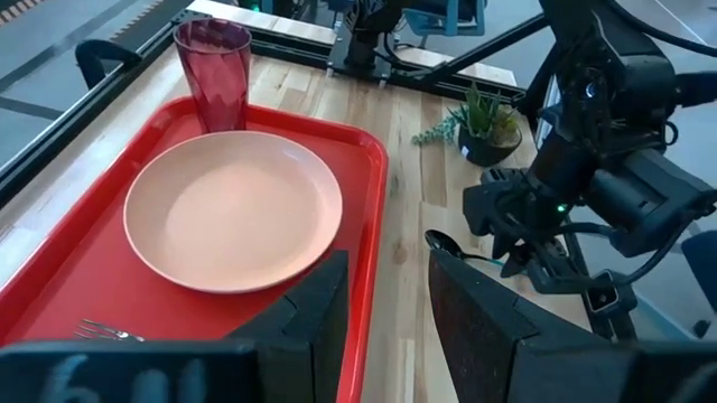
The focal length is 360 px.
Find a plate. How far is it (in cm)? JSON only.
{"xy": [232, 203], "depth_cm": 47.1}
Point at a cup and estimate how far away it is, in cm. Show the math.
Position in the image: (213, 40)
Edge pixels: (185, 77), (248, 71)
Size in pixels = sqrt((248 - 185)**2 + (77 - 71)**2) = 63 px
Physical size ~ 7.6 cm
Depth = focal length * physical size / size in pixels = 360 * 7.6 / 63 = 43.4 cm
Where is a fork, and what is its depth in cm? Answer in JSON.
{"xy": [93, 329], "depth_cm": 35.0}
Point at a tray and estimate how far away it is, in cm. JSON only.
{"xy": [83, 279], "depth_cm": 37.9}
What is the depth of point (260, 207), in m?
0.474
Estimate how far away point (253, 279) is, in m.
0.405
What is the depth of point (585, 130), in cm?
30.5
